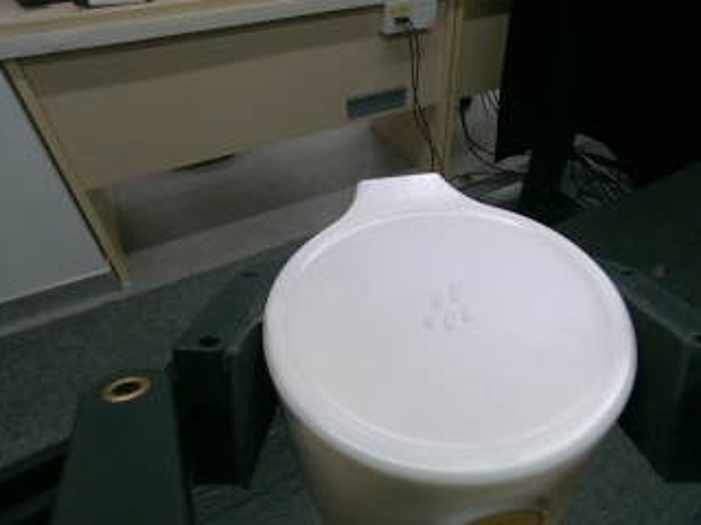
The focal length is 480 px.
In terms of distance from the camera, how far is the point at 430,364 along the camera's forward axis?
73mm

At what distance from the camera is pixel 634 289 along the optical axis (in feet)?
0.28

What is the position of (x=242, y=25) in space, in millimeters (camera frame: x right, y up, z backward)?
(-290, 642, -1306)

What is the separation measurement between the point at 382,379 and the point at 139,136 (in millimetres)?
1496

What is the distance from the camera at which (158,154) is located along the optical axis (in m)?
1.45

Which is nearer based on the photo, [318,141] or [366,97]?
[366,97]

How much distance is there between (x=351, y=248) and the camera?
91 mm

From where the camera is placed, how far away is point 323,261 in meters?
0.09

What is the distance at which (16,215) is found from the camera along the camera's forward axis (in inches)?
52.48

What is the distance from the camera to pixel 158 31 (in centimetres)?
121.7

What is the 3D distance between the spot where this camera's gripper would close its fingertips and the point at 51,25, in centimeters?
136.8

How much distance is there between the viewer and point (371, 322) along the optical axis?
79mm

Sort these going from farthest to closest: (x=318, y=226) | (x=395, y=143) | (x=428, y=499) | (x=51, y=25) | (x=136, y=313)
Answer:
1. (x=395, y=143)
2. (x=318, y=226)
3. (x=136, y=313)
4. (x=51, y=25)
5. (x=428, y=499)

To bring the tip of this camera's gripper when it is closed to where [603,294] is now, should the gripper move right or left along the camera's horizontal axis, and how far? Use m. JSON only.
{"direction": "right", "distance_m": 0.026}

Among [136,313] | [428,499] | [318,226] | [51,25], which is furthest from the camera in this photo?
[318,226]

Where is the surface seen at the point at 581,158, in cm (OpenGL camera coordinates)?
(87.6, 39.4, -174.5)

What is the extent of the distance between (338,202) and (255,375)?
1824 millimetres

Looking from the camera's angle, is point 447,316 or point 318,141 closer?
point 447,316

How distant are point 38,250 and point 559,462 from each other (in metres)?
1.64

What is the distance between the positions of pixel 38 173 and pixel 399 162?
132.8cm

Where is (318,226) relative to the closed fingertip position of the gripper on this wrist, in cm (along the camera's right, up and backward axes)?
(-13.2, 14.1, -166.7)

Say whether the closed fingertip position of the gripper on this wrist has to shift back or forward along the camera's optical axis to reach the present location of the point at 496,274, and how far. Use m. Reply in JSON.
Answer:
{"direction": "back", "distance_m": 0.028}

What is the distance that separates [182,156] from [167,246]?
15.34 inches

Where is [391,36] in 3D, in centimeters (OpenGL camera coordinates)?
(13.0, 71.7, -150.1)

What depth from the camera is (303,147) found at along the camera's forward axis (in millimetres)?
2241

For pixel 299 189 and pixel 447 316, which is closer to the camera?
pixel 447 316

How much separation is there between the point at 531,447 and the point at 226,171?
216.2 centimetres
